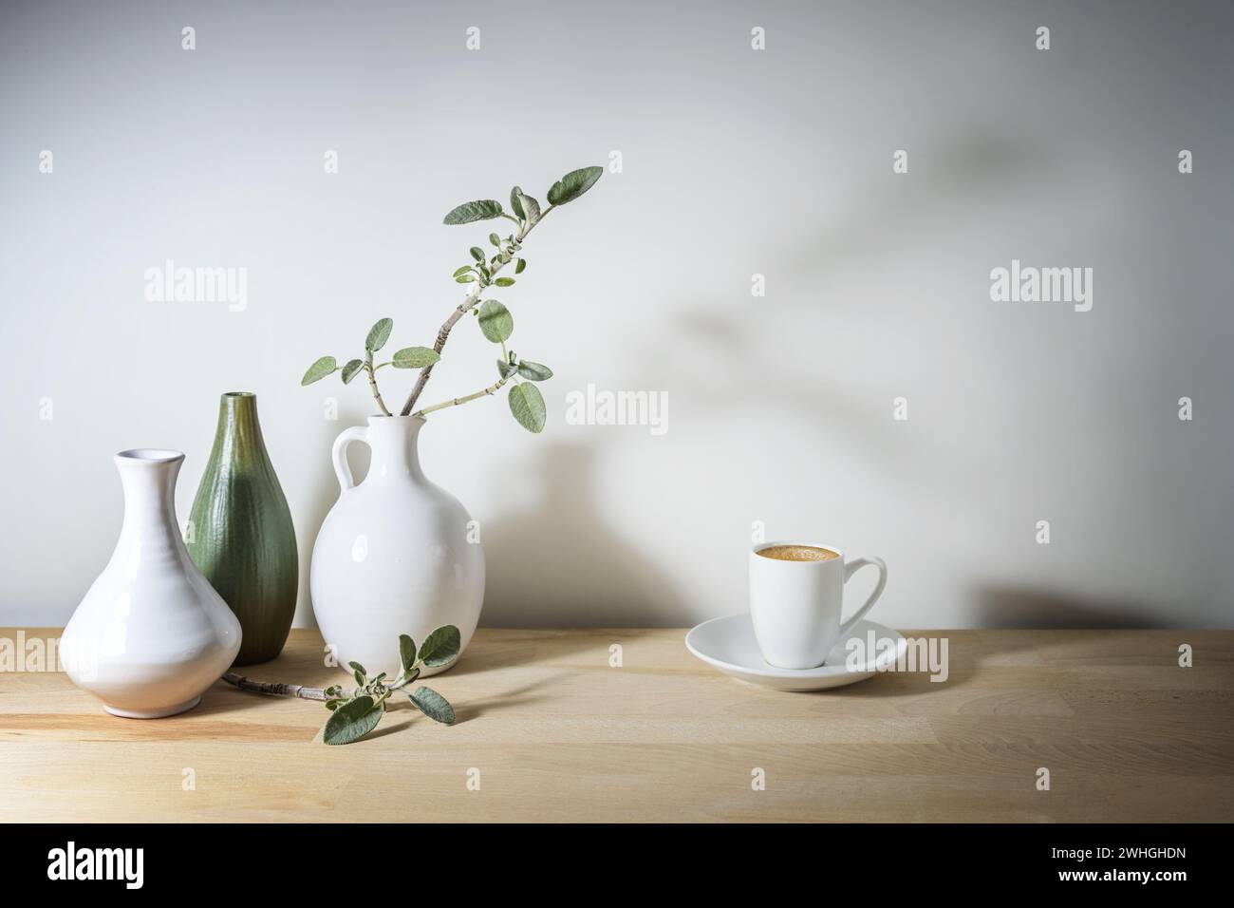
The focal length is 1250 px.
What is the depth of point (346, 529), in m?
0.708
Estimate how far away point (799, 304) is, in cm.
79.6
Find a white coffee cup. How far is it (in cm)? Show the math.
Location: (803, 603)
Edges: (759, 650), (854, 558)
Size in the image = √((854 − 759)² + (650 − 558)²) = 132 px
True size ≈ 7.3 cm
Depth = focal length × true size / size in the image = 1250 × 7.3 / 132 = 69.1 cm
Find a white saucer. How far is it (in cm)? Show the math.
Location: (751, 666)
Edges: (686, 646), (896, 658)
Size in the image = √((896 − 686)² + (658 − 646)²) = 210 px
True size ≈ 12.2 cm
Depth = focal length × true size / size in the image = 1250 × 12.2 / 210 = 72.6 cm
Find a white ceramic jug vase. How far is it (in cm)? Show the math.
Location: (394, 553)
Edges: (394, 416), (394, 676)
Size in the image = 676 − 416 = 260 px
True size ≈ 14.6 cm
Depth = focal length × true size / size in the image = 1250 × 14.6 / 260 = 70.2 cm
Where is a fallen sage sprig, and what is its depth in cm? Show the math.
Location: (374, 690)
Edges: (229, 683), (458, 653)
Size in the image = √((458 − 229)² + (683 − 653)²) = 231 px
True size ≈ 12.1 cm
Depth = focal length × true size / size in the image = 1250 × 12.1 / 231 = 65.5 cm
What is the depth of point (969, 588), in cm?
82.0
